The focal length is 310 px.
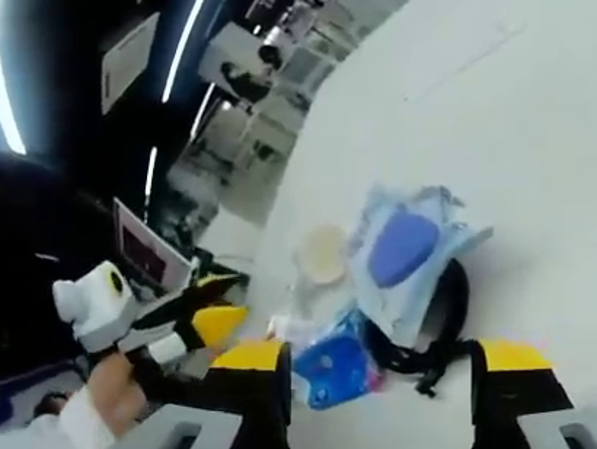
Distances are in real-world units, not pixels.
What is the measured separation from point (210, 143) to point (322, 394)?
17.741ft

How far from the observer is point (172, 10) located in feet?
10.847

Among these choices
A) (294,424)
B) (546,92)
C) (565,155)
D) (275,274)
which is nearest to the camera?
(565,155)

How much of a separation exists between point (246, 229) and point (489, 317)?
217.3 centimetres

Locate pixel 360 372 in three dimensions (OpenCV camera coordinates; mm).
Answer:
(54, 149, 279)

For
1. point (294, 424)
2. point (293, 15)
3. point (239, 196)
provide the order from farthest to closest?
point (239, 196) > point (293, 15) > point (294, 424)

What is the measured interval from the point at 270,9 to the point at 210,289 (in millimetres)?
3659

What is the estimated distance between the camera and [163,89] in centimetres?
449.5

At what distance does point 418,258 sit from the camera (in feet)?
0.742

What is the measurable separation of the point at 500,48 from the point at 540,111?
0.151m

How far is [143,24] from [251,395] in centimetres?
359.4

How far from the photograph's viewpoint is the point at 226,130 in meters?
5.034

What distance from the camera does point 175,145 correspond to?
524.9 cm

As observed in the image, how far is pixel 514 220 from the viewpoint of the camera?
0.650ft

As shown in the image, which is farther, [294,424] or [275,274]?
[275,274]

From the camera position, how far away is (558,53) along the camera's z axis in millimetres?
194

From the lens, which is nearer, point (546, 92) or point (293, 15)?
point (546, 92)

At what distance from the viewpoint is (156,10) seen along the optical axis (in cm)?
256.8

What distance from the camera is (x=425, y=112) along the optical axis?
1.254 ft

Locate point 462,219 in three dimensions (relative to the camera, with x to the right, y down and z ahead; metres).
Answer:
(0.147, -0.004, 0.252)

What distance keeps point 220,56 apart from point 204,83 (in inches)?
21.28

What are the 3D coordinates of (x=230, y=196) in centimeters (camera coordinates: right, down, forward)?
(-125.3, -49.8, 555.1)

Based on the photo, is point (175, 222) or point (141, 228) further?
point (175, 222)
